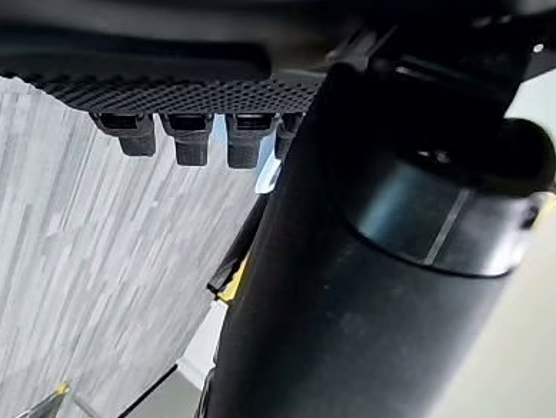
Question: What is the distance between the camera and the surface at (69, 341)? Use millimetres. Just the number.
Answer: 1676

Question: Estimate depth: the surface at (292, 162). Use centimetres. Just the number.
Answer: 6.1

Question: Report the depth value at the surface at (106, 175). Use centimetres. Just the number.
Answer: 124.3

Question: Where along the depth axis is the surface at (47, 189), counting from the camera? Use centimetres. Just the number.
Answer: 105.7

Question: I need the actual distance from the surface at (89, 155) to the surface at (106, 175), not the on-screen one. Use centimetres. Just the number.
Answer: 13.1

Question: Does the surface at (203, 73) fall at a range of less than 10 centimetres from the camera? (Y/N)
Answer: Y

